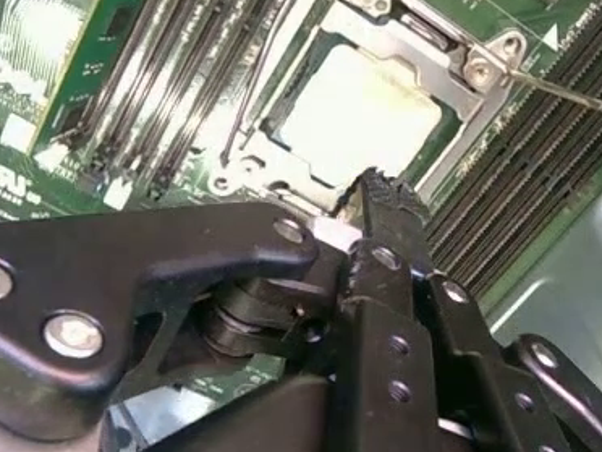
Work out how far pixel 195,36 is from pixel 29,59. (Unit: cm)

roughly 5.6 cm

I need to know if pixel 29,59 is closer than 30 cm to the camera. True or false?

true

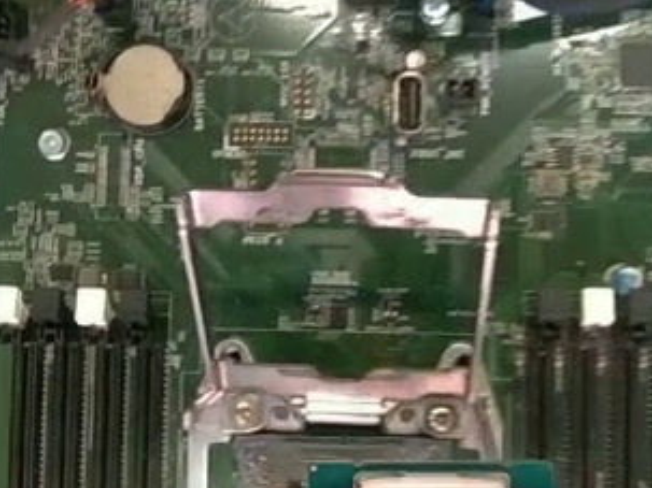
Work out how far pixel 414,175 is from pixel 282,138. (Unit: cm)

roughly 3.4 cm

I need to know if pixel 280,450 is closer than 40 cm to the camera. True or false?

true

